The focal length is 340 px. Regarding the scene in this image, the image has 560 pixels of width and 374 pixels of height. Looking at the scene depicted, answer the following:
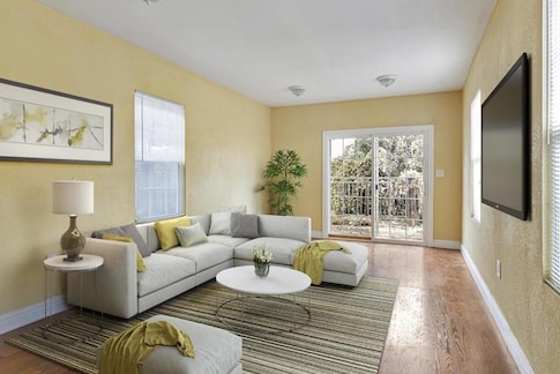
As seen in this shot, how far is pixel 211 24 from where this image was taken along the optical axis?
11.3ft

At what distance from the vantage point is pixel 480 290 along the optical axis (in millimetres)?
3654

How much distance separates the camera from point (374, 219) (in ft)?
21.6

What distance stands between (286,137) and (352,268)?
4.14 m

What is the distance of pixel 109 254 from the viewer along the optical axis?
289 centimetres

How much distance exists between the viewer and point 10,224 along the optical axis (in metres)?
2.81

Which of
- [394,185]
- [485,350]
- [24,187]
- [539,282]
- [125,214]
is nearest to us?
[539,282]

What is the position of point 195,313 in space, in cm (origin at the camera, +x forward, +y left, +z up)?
(313, 79, -118)

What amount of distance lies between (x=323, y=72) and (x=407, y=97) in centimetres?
219

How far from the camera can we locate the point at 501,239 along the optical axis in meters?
2.85

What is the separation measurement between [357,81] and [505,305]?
3.82 metres

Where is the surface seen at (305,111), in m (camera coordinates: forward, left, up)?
(7.15, -0.52, 1.57)

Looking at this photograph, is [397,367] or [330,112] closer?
[397,367]

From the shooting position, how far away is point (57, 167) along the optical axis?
3.18 m

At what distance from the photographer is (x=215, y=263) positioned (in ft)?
12.9

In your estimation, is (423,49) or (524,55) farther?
(423,49)

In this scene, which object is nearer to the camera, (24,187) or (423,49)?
(24,187)

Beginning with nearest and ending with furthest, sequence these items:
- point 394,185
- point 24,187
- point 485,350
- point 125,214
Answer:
point 485,350 < point 24,187 < point 125,214 < point 394,185

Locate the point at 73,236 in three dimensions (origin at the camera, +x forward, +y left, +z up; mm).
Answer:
(2739, 1677, -400)

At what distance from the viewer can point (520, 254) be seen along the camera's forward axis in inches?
91.0

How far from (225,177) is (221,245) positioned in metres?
1.84

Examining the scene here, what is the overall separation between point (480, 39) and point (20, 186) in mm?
4822

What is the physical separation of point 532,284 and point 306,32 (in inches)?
118
